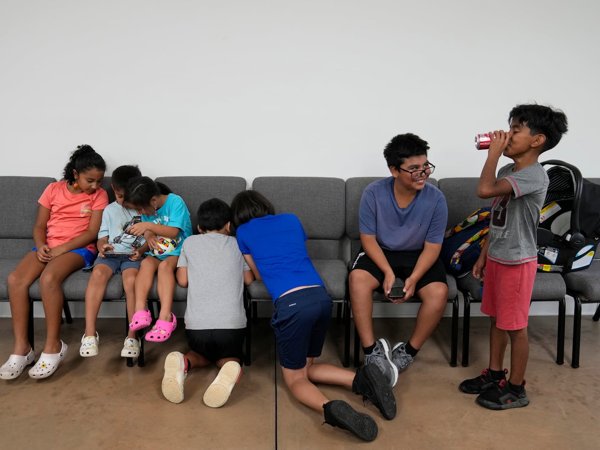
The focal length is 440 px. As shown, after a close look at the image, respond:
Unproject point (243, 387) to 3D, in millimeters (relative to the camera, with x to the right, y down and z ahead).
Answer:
(-260, 753, 2018)

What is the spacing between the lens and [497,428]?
1750 mm

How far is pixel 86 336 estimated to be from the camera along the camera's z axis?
6.88ft

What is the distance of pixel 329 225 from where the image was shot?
8.57ft

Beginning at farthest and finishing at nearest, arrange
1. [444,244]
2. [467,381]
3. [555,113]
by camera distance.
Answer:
[444,244] > [467,381] > [555,113]

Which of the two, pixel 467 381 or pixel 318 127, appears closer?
pixel 467 381

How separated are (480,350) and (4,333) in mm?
2793

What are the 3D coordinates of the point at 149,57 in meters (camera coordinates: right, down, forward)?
(-0.93, -1.04, 2.68)

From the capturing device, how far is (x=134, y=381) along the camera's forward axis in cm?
207

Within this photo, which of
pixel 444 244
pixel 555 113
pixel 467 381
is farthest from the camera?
pixel 444 244

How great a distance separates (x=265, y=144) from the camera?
110 inches

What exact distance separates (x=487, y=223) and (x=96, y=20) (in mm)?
2565

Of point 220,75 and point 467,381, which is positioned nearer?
point 467,381

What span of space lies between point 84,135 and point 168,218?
3.04 ft

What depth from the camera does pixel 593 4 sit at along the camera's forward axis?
2759mm

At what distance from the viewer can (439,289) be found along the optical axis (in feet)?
6.93

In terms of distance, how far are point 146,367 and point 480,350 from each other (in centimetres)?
181

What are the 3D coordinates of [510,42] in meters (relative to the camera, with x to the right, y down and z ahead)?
(1.32, -1.15, 2.77)

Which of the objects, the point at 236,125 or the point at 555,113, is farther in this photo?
the point at 236,125

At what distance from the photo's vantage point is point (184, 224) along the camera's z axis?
2.33 meters

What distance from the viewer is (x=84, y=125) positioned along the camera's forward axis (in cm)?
272

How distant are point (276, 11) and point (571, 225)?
203cm

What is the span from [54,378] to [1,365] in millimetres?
380
